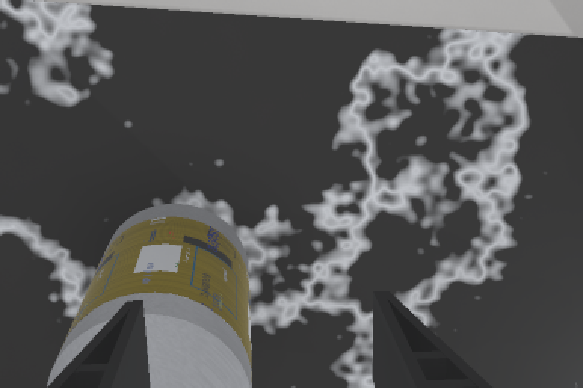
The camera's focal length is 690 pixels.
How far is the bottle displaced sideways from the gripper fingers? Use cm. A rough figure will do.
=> Left 2 centimeters
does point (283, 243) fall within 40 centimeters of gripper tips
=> Yes
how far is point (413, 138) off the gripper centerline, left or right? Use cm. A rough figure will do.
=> Right 7 centimeters
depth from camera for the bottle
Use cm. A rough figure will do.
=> 20 centimeters
